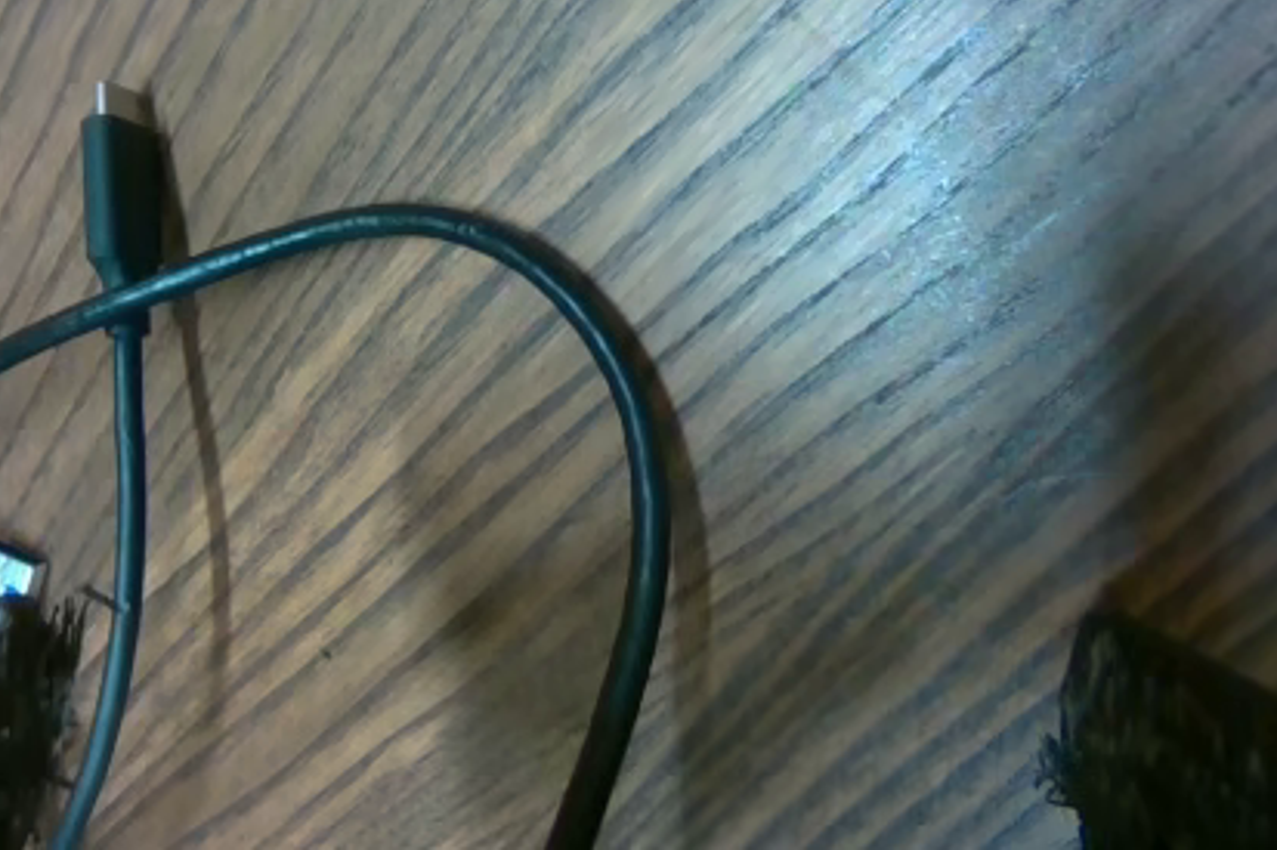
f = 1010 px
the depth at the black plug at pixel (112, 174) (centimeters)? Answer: around 15.8cm
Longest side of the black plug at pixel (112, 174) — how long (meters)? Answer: around 0.034m
